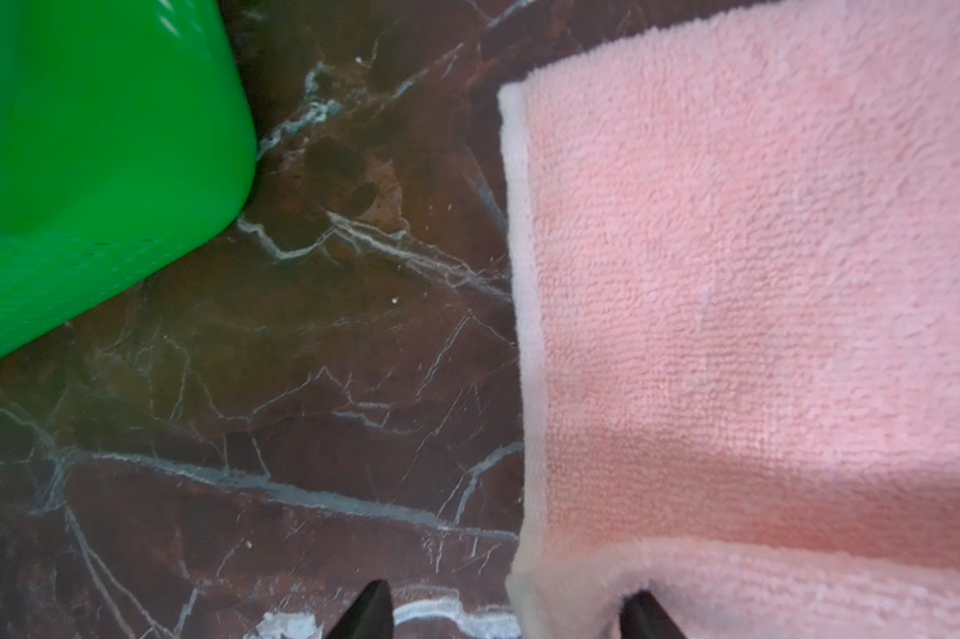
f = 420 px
(1) Centring the green basket located at (85, 137) horizontally in the frame: does it need to travel right or left?
Solution: right
(2) To place the pink towel located at (806, 186) at the horizontal centre of the image, should we move it left or right?
Solution: left
(3) Is it true that advancing the gripper 10 centimetres would make its fingertips undershoot the green basket located at (85, 137)?
Solution: no
(4) Picture the gripper moving 6.5 centimetres forward the way it points: would its fingertips end up past the pink towel located at (806, 186)?
Solution: yes
